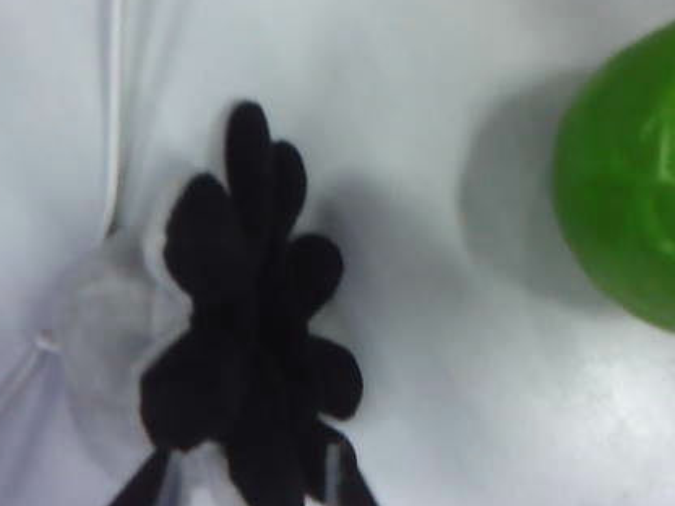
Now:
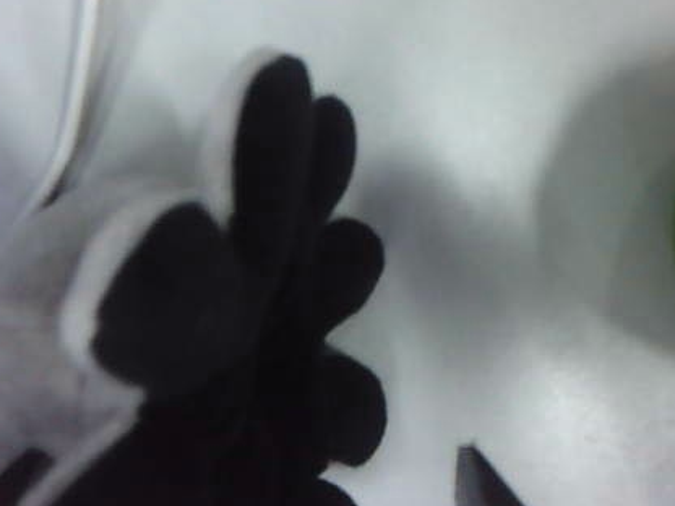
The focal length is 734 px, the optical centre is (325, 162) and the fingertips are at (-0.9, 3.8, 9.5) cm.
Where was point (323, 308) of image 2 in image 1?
[303, 299]
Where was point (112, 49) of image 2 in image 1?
[134, 131]
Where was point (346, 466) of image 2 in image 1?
[335, 418]
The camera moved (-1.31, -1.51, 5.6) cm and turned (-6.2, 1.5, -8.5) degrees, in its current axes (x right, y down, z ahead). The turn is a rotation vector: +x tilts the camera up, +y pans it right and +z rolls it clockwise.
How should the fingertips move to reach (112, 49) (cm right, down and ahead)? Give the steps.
In image 1: (134, 131)
Lens distortion: small, but the parallax is too slight for a reliable depth
Depth ≈ 14.6 cm
Right of the camera = (x - centre x) * depth / focal length = (112 - 325) * 14.6 / 734 = -4.2 cm
Down from the camera = (y - centre y) * depth / focal length = (49 - 162) * 14.6 / 734 = -2.2 cm
Offset = (right, down, depth) - fingertips = (-4.2, -2.2, 14.6) - (-0.9, 3.8, 9.5) = (-3.3, -6.0, 5.1) cm
If I closed now, would that point be between the fingertips? no
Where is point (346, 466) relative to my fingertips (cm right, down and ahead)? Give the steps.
In image 1: (335, 418)
Lens distortion: small
Corrected for the turn = (335, 418) rotated by (6.2, -1.5, 8.5) degrees = (285, 330)
Parallax in y = 330 - 466 = -136 px
Pixels from centre = 330 - 162 = 168 px
Depth = (focal length * move down - pixels from centre * move ahead) / parallax = (734 * (-1.51) - 168 * 5.6) / (-136) = (-1108.34 - 940.8) / (-136) = -2049.14 / (-136) = 15.1 cm
Right of the camera = (x - centre x) * depth / focal length = (346 - 325) * 15.1 / 734 = 0.4 cm
Down from the camera = (y - centre y) * depth / focal length = (466 - 162) * 15.1 / 734 = 6.3 cm
Offset = (right, down, depth) - fingertips = (0.4, 6.3, 15.1) - (-0.9, 3.8, 9.5) = (1.3, 2.5, 5.6) cm
If I closed now, would that point be between the fingertips? no
